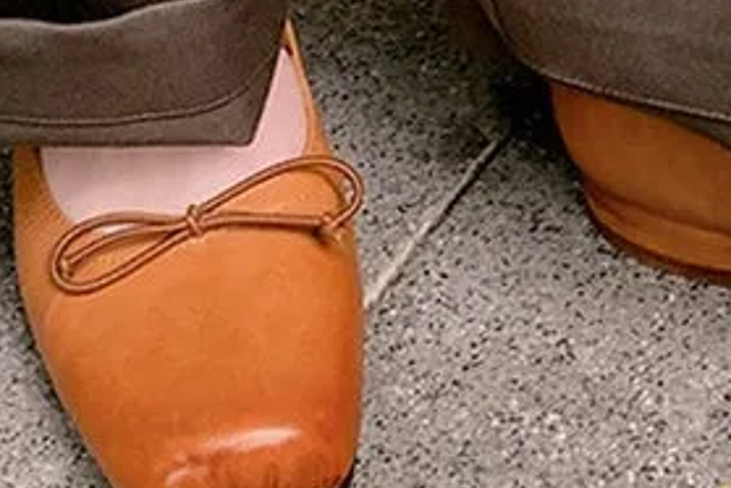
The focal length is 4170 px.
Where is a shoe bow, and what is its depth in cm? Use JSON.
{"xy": [226, 208], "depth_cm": 101.9}
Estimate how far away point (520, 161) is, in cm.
108.2
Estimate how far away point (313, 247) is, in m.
1.018
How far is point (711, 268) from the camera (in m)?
1.031
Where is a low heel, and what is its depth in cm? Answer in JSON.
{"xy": [687, 245], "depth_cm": 103.0}
